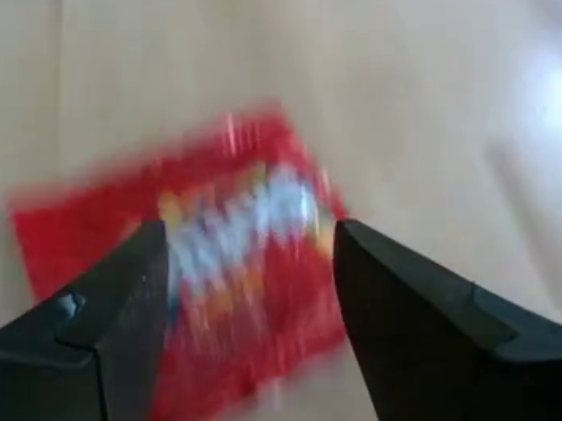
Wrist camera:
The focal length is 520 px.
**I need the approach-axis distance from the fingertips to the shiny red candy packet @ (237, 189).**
around 0.039 meters

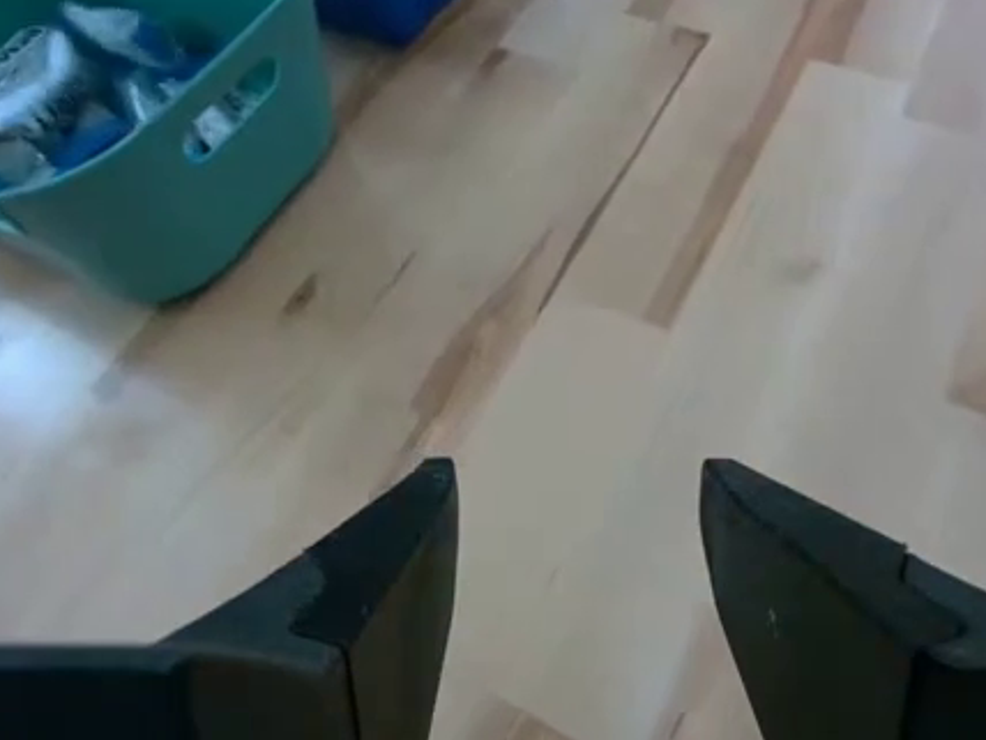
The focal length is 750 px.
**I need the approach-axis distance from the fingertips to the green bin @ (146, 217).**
around 0.139 meters

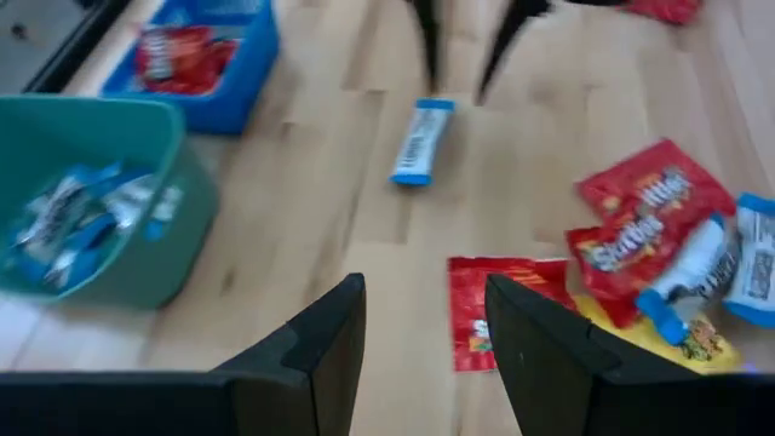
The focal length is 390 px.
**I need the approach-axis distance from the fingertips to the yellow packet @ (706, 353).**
around 0.083 meters

